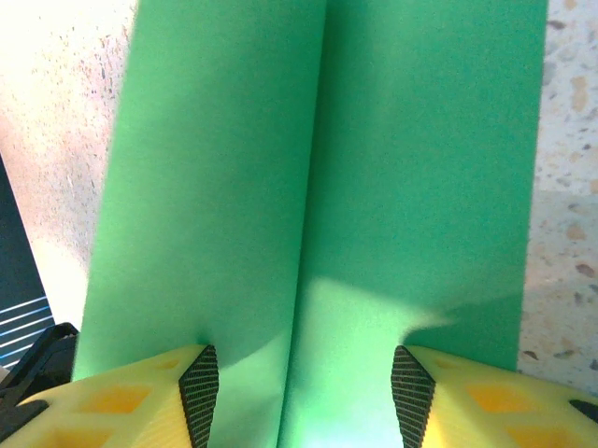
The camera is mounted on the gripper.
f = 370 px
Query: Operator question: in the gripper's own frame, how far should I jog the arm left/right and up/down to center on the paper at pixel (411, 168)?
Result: Move 2.2 centimetres right and 4.9 centimetres up.
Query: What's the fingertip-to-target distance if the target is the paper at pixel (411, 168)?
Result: The gap is 5.4 centimetres.
